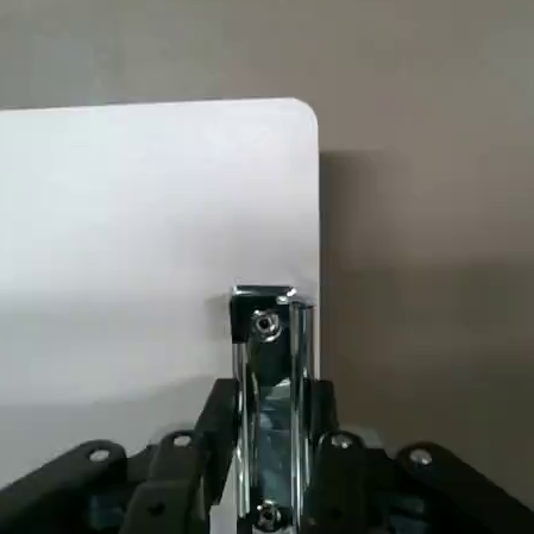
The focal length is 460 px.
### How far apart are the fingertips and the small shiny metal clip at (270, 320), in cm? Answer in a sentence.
From the end effector fingertips to the small shiny metal clip at (270, 320) it is 4 centimetres.

